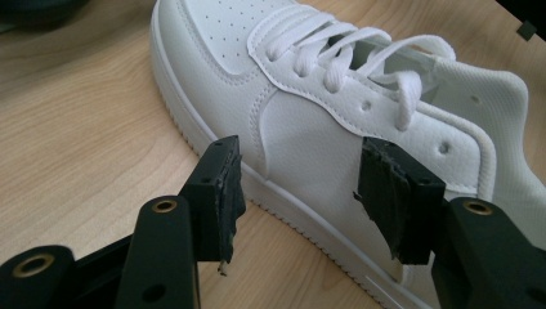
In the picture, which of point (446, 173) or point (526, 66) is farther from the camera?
point (526, 66)

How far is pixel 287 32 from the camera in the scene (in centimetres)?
13.4

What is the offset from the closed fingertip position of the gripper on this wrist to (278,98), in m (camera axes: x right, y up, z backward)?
(-0.007, 0.028, -0.018)

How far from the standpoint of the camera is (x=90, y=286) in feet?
0.204

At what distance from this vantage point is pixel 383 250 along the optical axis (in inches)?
4.46

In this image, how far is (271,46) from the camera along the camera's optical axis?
0.430 ft

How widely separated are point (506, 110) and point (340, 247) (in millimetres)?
98

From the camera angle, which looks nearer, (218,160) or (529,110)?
(218,160)

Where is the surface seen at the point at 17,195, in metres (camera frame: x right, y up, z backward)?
(-0.124, -0.020, -0.135)

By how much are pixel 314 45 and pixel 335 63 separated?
1.8 centimetres

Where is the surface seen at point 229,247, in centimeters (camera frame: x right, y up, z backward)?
(-1.3, -2.9, -8.6)

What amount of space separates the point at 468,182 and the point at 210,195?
0.293ft

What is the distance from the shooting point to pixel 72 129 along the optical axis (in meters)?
0.155

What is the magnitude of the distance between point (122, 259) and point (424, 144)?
103mm

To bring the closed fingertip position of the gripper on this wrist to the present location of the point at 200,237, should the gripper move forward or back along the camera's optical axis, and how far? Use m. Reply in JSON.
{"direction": "back", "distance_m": 0.036}

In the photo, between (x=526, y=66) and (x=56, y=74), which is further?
(x=526, y=66)

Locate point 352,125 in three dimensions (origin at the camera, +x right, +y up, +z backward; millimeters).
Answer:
(33, 12, -115)

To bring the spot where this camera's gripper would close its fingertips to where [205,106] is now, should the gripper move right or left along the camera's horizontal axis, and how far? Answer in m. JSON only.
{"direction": "left", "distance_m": 0.045}

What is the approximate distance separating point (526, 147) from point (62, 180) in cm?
38.7

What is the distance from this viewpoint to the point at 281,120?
0.430ft

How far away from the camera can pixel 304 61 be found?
125 mm

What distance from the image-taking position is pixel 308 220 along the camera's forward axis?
0.149 m

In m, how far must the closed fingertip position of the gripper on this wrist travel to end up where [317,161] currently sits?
0.020

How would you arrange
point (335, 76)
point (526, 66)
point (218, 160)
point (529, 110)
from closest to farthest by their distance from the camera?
point (218, 160), point (335, 76), point (529, 110), point (526, 66)

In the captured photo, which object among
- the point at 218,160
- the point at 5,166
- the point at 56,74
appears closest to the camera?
the point at 218,160

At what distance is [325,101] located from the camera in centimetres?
12.1
